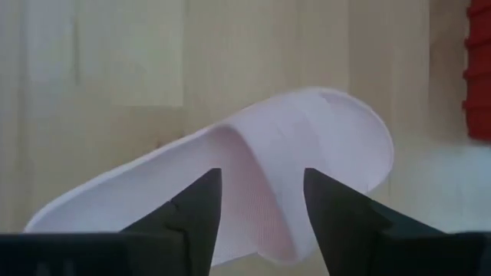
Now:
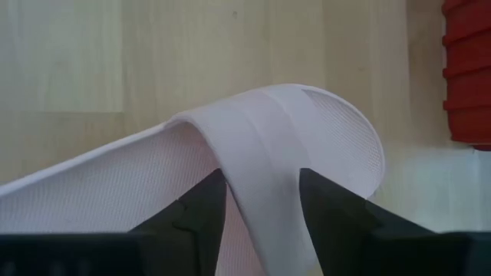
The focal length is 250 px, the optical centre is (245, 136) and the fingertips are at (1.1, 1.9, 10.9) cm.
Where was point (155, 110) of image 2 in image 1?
[208, 105]
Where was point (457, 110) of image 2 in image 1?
[476, 109]
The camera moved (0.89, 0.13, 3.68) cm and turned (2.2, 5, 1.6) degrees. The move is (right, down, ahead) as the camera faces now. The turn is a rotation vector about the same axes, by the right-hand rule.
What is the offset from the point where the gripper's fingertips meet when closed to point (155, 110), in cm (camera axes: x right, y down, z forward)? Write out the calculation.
Match in image 1: (208, 105)
Lens distortion: small
Without the rotation = (208, 105) rotated by (-2.2, -5, -1.6) degrees = (185, 116)
Disparity in x = 185 - 155 = 30 px
Pixels from centre = 185 - 245 = -60 px
Depth = (focal length * move right - pixels from centre * move ahead) / disparity = (250 * 0.89 - (-60) * 3.68) / 30 = (222.5 - (-220.8)) / 30 = 443.3 / 30 = 14.8 cm
Right of the camera = (x - centre x) * depth / focal length = (155 - 245) * 14.8 / 250 = -5.3 cm
Down from the camera = (y - centre y) * depth / focal length = (110 - 136) * 14.8 / 250 = -1.5 cm
From the fingertips = (right, down, depth) - fingertips = (-5.3, -1.5, 14.8) - (1.1, 1.9, 10.9) = (-6.4, -3.4, 3.9) cm
Between the fingers? no
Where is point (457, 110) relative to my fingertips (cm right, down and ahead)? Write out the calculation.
Match in image 1: (476, 109)
Lens distortion: small
Without the rotation = (476, 109) rotated by (-2.2, -5, -1.6) degrees = (437, 115)
Disparity in x = 437 - 457 = -20 px
Pixels from centre = 437 - 245 = 192 px
Depth = (focal length * move right - pixels from centre * move ahead) / disparity = (250 * 0.89 - 192 * 3.68) / (-20) = (222.5 - 706.56) / (-20) = -484.06 / (-20) = 24.2 cm
Right of the camera: about 20.8 cm
Down from the camera: about -2.5 cm
From the fingertips = (right, down, depth) - fingertips = (20.8, -2.5, 24.2) - (1.1, 1.9, 10.9) = (19.7, -4.4, 13.3) cm
Between the fingers? no
